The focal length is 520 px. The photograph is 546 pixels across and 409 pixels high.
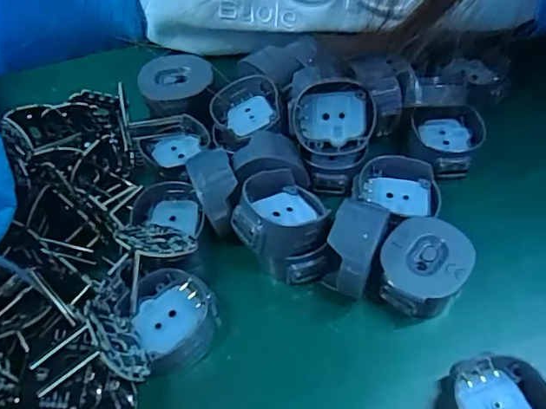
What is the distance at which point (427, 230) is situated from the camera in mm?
157

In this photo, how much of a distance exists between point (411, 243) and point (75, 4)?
6.66 inches

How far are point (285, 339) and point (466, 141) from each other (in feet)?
0.319

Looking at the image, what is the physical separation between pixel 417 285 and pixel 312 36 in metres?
0.104

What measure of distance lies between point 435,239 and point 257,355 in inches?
2.50

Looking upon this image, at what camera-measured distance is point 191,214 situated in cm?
17.5

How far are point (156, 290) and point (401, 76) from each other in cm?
11.2

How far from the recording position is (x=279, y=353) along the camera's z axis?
154mm

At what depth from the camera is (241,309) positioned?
16.0 cm

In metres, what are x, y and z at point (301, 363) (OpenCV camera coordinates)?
(0.008, 0.047, 0.152)

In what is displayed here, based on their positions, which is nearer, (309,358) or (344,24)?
(309,358)

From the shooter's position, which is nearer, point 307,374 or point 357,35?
point 307,374

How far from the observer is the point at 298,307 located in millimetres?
160

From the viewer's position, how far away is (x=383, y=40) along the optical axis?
0.187m

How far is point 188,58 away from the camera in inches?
7.86

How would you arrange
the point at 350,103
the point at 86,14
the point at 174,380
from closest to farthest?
the point at 174,380
the point at 350,103
the point at 86,14

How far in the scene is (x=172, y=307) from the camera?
154 mm

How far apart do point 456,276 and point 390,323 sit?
24 mm

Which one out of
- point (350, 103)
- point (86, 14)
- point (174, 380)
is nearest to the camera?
point (174, 380)

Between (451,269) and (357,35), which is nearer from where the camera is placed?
(451,269)

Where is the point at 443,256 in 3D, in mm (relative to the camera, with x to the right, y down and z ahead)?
(50, 15, 152)

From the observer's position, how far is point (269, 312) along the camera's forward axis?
16.0 cm

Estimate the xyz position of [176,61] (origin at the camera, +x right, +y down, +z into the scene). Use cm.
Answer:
(-3.7, -5.6, 19.9)
